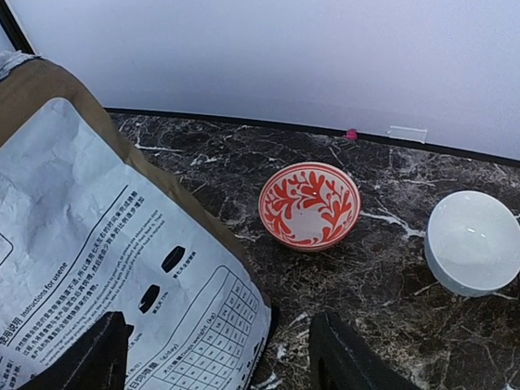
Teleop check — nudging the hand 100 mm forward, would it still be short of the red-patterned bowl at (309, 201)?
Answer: yes
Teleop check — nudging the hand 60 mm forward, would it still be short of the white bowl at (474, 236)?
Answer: yes
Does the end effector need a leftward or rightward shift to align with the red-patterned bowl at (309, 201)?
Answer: right
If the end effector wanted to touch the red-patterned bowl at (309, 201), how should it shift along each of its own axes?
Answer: Move 11.4 cm right, 11.7 cm down and 26.8 cm forward.
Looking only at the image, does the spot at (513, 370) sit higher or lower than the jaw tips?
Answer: The spot at (513, 370) is lower in the image.
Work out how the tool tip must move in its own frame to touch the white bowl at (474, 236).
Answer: The fingertips will meet the white bowl at (474, 236) after a gripper-frame move of 29.0 cm right, 10.0 cm down and 15.2 cm forward.
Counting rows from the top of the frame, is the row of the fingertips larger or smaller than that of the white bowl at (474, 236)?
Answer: The row number is larger for the fingertips.
